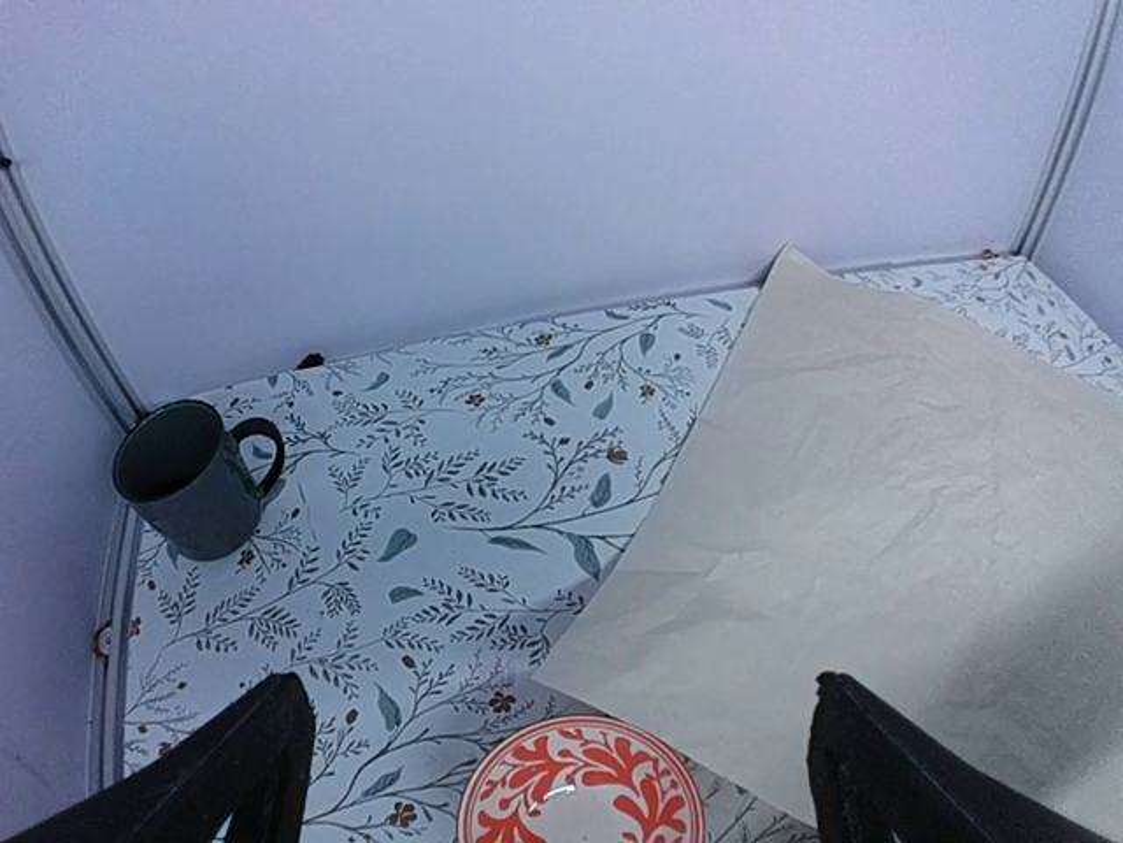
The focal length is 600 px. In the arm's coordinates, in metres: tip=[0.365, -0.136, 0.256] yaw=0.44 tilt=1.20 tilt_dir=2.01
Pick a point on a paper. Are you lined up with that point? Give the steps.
Paper: pixel (890, 501)
Spot straight below the gripper: (558, 819)
Gap right in the image ≈ 0.255 m
Gap up in the image ≈ 0.206 m
Image right, in the arm's axes = (cos(yaw), sin(yaw)) = (cos(0.44), sin(0.44)) = (0.905, 0.426)
Image up, in the arm's axes = (-sin(yaw), cos(yaw)) = (-0.426, 0.905)
Move = gap right · image right + gap up · image up = 0.255 · (0.905, 0.426) + 0.206 · (-0.426, 0.905) = (0.143, 0.295) m
New position = tip + move = (0.365, -0.136) + (0.143, 0.295) = (0.508, 0.159) m
Distance to move = √(0.143² + 0.295²) = 0.328 m
Lined up (within 0.02 m)? 0.328 ≥ 0.02, so no
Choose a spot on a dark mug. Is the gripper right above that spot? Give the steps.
Dark mug: pixel (178, 455)
Spot straight below the gripper: (558, 819)
Gap right in the image ≈ -0.282 m
Gap up in the image ≈ 0.213 m
Image right, in the arm's axes = (cos(yaw), sin(yaw)) = (cos(0.44), sin(0.44)) = (0.905, 0.426)
Image up, in the arm's axes = (-sin(yaw), cos(yaw)) = (-0.426, 0.905)
Move = gap right · image right + gap up · image up = -0.282 · (0.905, 0.426) + 0.213 · (-0.426, 0.905) = (-0.346, 0.073) m
New position = tip + move = (0.365, -0.136) + (-0.346, 0.073) = (0.019, -0.063) m
Distance to move = √((-0.346)² + 0.073²) = 0.354 m
Lined up (within 0.02 m)? 0.354 ≥ 0.02, so no
